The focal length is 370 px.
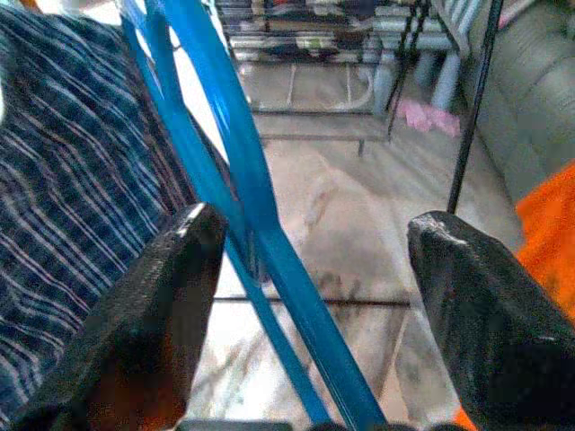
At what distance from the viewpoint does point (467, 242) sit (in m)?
0.076

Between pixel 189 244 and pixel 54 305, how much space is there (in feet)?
0.715

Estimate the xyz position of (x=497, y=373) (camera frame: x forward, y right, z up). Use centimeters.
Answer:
(6.4, 3.7, -2.9)

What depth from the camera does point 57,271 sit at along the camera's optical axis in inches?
9.48

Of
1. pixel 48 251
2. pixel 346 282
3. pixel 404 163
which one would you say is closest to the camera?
pixel 48 251

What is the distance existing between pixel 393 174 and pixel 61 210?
991mm

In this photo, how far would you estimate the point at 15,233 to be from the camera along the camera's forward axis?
0.727ft

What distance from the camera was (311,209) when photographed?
1.030 metres

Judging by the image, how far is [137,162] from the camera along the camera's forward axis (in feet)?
0.880

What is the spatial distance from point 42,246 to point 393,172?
100.9cm

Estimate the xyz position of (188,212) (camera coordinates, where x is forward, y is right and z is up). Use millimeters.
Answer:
(95, -25, 0)

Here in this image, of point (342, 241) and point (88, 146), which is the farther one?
point (342, 241)

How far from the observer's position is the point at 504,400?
0.210ft

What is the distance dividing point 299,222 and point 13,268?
2.647 ft

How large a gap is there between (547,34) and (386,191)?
1.722 feet

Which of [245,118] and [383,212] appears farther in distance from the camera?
[383,212]

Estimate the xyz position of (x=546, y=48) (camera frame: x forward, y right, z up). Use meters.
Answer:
(0.845, 0.606, 0.377)

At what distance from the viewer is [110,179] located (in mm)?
259

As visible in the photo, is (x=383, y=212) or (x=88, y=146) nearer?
(x=88, y=146)

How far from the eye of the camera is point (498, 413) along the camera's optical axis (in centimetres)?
6.5

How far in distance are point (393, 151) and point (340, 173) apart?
201mm

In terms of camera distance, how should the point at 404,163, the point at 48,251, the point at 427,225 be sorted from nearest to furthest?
the point at 427,225 < the point at 48,251 < the point at 404,163

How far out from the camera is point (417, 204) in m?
1.030
